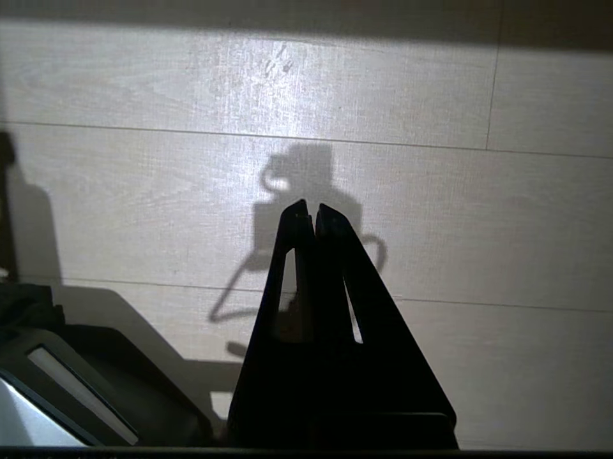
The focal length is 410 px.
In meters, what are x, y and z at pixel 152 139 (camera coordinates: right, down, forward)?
(-0.193, -0.113, 0.498)

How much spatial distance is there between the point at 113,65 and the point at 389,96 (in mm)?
340

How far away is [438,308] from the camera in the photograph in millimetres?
548

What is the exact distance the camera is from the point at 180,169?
50.5cm

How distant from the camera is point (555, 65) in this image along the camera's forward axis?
517mm

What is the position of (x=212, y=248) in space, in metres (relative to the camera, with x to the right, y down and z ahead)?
(-0.123, 0.025, 0.521)

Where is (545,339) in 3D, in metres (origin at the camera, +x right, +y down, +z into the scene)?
(0.319, 0.148, 0.565)

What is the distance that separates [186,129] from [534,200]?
17.71 inches

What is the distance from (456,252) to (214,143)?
340mm

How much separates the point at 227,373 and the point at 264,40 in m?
0.432

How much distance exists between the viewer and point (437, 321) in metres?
0.551

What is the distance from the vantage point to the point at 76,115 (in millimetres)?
489

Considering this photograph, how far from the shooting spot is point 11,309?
42.4 cm

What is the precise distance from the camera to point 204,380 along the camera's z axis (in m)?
0.545

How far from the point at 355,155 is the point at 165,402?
0.384 metres

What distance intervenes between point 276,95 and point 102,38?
22.3 cm

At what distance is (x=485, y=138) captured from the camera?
52.3cm

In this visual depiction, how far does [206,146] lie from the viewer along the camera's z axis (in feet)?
1.652
